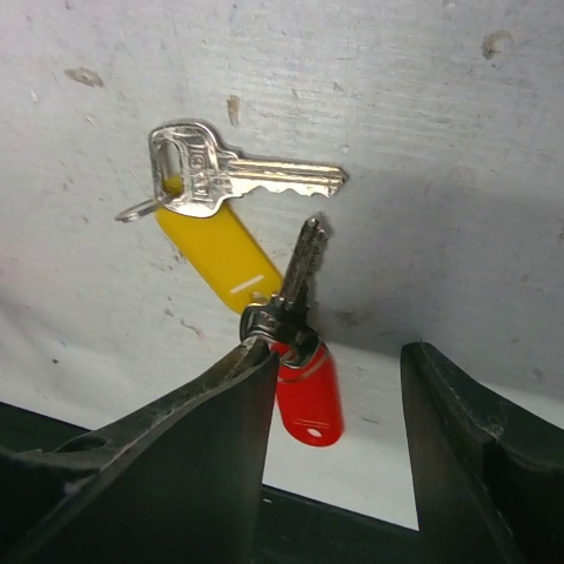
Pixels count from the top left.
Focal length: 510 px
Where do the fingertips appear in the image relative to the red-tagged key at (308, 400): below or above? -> Above.
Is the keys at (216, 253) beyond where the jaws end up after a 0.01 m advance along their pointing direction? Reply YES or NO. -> YES.
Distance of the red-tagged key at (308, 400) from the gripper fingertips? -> 0.030 m.
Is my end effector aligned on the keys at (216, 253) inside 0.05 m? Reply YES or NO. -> YES.
